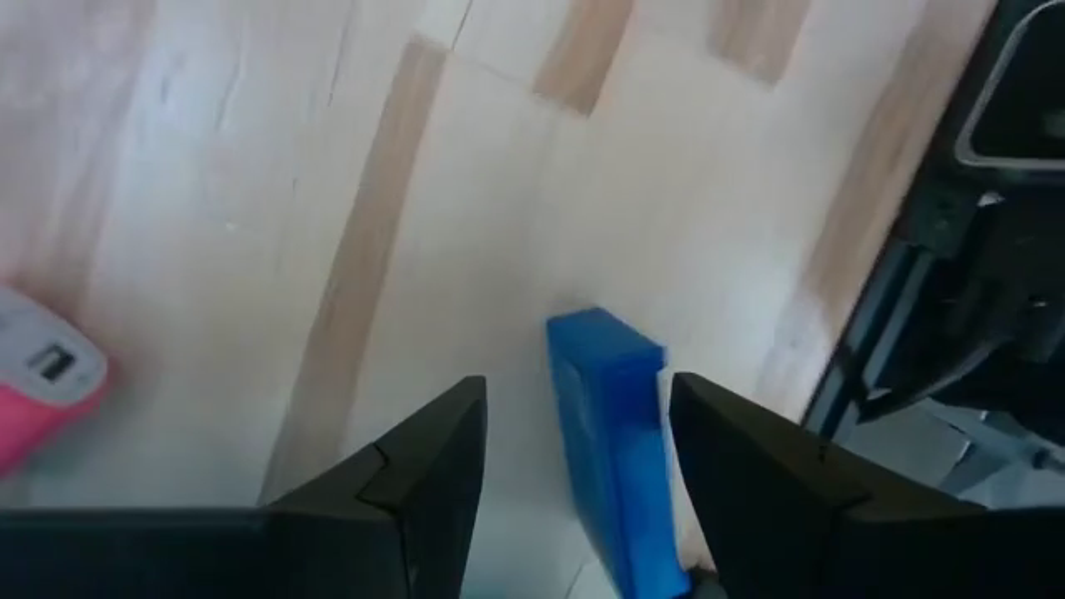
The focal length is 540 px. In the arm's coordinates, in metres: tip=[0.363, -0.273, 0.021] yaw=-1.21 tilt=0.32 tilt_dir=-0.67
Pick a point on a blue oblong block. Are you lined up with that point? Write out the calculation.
Blue oblong block: pixel (609, 441)
Going straight down, the gripper lands at: (585, 399)
Error right in the picture ≈ 0.003 m
Error up in the picture ≈ -0.008 m
Picture right, in the arm's axes = (cos(yaw), sin(yaw)) = (cos(-1.21), sin(-1.21)) = (0.353, -0.936)
Picture up, in the arm's axes = (-sin(yaw), cos(yaw)) = (0.936, 0.353)
Move = error right × picture right + error up × picture up = 0.003 × (0.353, -0.936) + (-0.008) × (0.936, 0.353) = (-0.006, -0.006) m
New position = tip + move = (0.363, -0.273) + (-0.006, -0.006) = (0.357, -0.279) m
Distance to move = √((-0.006)² + (-0.006)²) = 0.008 m
Lined up (within 0.02 m)? 0.008 < 0.02, so yes
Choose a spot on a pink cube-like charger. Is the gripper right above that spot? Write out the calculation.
Pink cube-like charger: pixel (42, 386)
Going straight down, the gripper lands at: (585, 399)
Error right in the picture ≈ -0.095 m
Error up in the picture ≈ 0.009 m
Picture right, in the arm's axes = (cos(yaw), sin(yaw)) = (cos(-1.21), sin(-1.21)) = (0.353, -0.936)
Picture up, in the arm's axes = (-sin(yaw), cos(yaw)) = (0.936, 0.353)
Move = error right × picture right + error up × picture up = -0.095 × (0.353, -0.936) + 0.009 × (0.936, 0.353) = (-0.025, 0.092) m
New position = tip + move = (0.363, -0.273) + (-0.025, 0.092) = (0.338, -0.181) m
Distance to move = √((-0.025)² + 0.092²) = 0.095 m
Lined up (within 0.02 m)? 0.095 ≥ 0.02, so no
